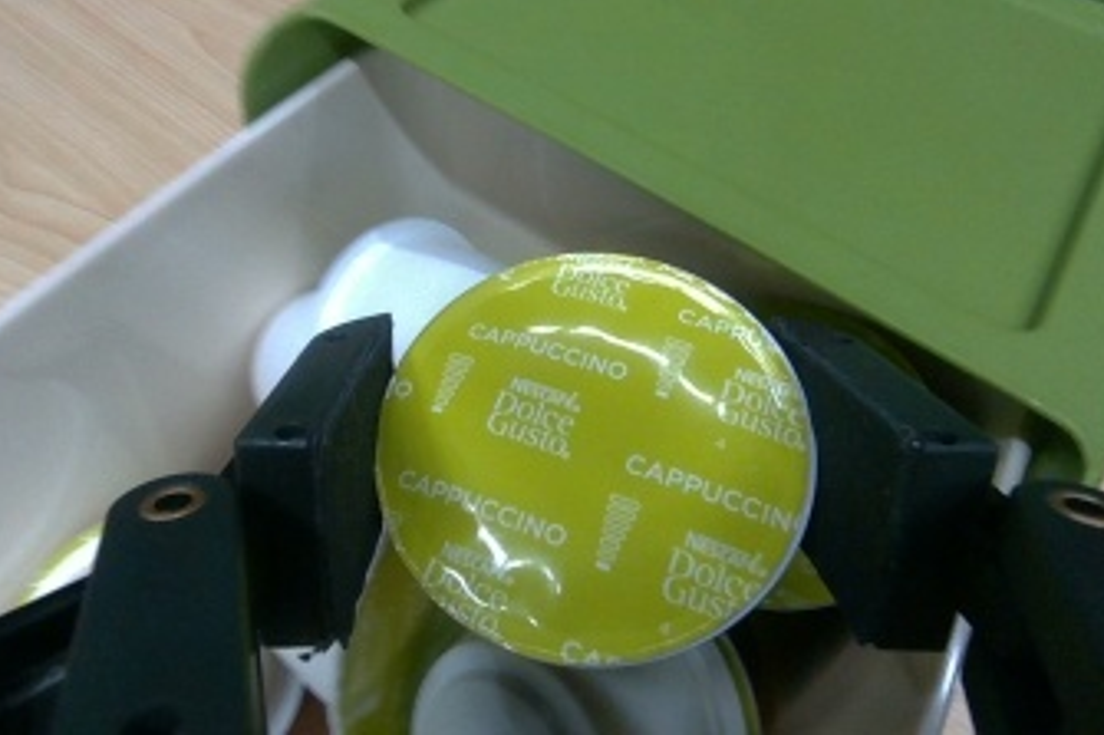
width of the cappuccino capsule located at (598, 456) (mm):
52
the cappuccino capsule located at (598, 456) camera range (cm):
8.4
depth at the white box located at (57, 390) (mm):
120
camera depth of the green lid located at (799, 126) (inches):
4.8
